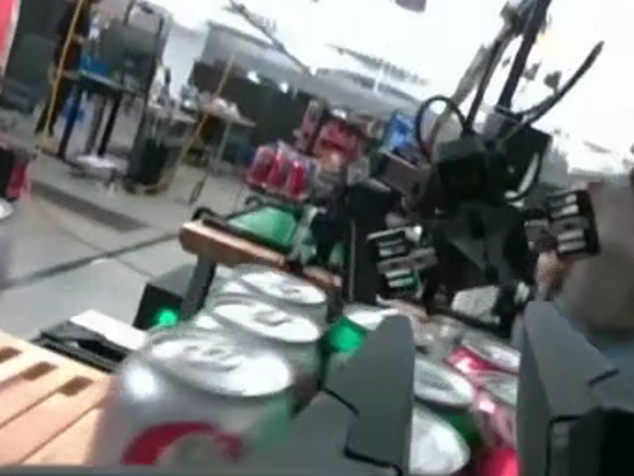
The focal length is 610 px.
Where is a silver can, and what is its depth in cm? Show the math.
Location: (198, 402)
Endpoints: (106, 398), (290, 398)
Apparent span = 290 − 106 = 184 px
Physical span ≈ 6.2 cm
Distance from the camera = focal length × physical span / apparent span = 610 × 6.2 / 184 = 20.6 cm
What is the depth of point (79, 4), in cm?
531.1
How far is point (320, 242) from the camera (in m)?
1.943
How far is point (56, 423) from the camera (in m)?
0.364
